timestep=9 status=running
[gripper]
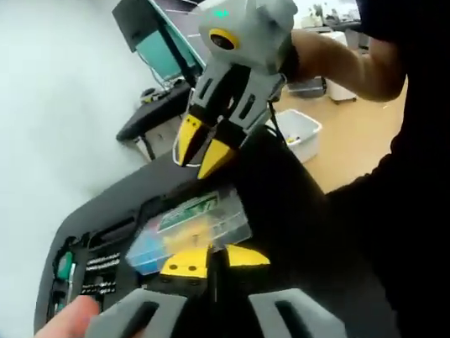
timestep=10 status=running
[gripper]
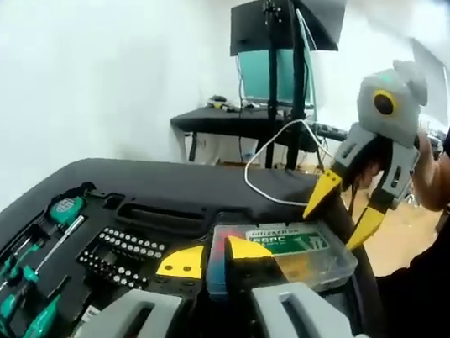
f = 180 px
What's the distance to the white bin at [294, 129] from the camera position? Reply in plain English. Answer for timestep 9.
The depth is 127.3 centimetres.
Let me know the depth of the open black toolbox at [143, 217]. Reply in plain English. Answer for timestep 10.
Its depth is about 17.7 centimetres.
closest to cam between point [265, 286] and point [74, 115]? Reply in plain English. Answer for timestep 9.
It's point [265, 286].
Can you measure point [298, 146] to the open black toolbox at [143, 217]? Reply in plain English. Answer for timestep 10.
roughly 52.7 centimetres
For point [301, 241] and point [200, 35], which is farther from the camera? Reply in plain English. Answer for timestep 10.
That's point [200, 35].
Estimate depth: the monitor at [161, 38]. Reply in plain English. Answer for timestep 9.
Its depth is about 60.6 centimetres.
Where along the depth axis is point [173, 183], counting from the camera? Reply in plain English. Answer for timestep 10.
Roughly 28.8 centimetres.
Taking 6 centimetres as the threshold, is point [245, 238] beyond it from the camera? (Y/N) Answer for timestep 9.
Y.
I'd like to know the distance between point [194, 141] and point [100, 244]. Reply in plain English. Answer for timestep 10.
My estimate is 106.9 centimetres.
